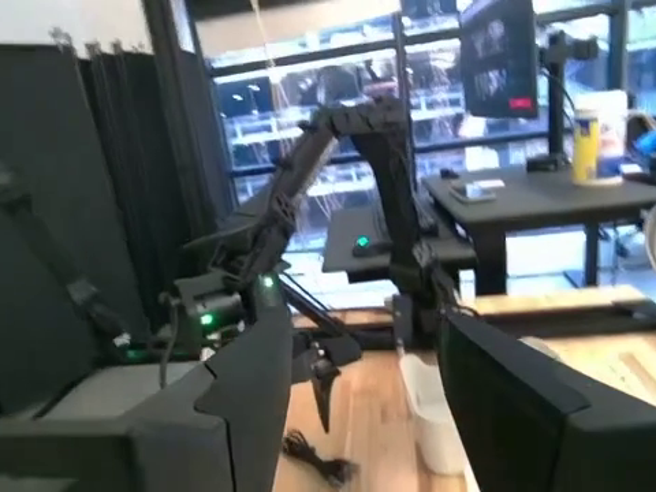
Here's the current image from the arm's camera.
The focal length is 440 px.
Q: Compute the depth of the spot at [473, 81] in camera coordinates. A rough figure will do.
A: approx. 134 centimetres
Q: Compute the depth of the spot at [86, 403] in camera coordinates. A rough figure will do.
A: approx. 230 centimetres
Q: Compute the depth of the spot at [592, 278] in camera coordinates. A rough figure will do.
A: approx. 258 centimetres
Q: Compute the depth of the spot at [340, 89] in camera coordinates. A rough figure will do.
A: approx. 360 centimetres
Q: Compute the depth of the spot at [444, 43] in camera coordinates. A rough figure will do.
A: approx. 336 centimetres
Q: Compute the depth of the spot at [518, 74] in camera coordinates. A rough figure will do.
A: approx. 105 centimetres
